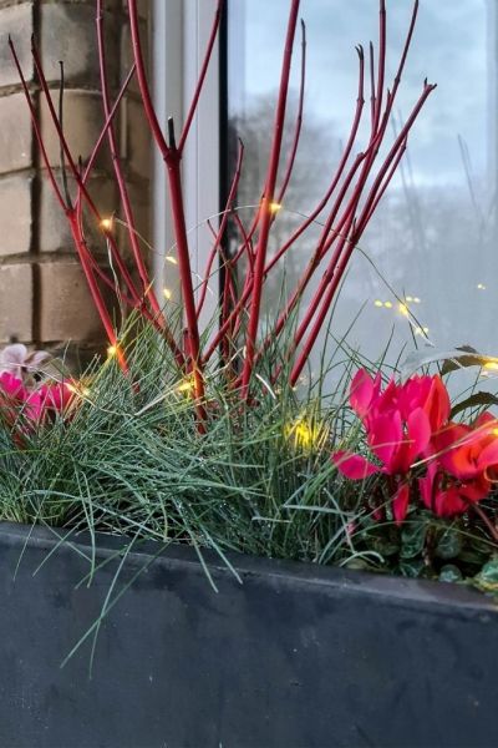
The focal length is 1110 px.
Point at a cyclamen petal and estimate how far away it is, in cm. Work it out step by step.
Location: (386, 439)
Edge pixels: (386, 414), (389, 473)
Span in the image = sqrt((389 - 386)**2 + (473 - 414)**2) = 59 px
True span ~ 2.8 cm
Distance = focal length * true span / span in the image = 1110 * 2.8 / 59 = 52.7 cm
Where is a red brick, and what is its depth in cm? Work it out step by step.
Location: (66, 304)
Edge pixels: (54, 262), (77, 339)
Span in the image = sqrt((77 - 54)**2 + (339 - 262)**2) = 80 px
True span ~ 7.5 cm
Distance = focal length * true span / span in the image = 1110 * 7.5 / 80 = 104.1 cm
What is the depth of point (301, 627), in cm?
49.8
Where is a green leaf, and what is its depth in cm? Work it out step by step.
Location: (443, 358)
Edge pixels: (401, 364), (487, 357)
Span in the image = sqrt((487 - 401)**2 + (364 - 357)**2) = 86 px
True span ~ 4.4 cm
Distance = focal length * true span / span in the image = 1110 * 4.4 / 86 = 56.8 cm
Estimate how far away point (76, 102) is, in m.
1.035
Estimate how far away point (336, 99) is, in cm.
122.6
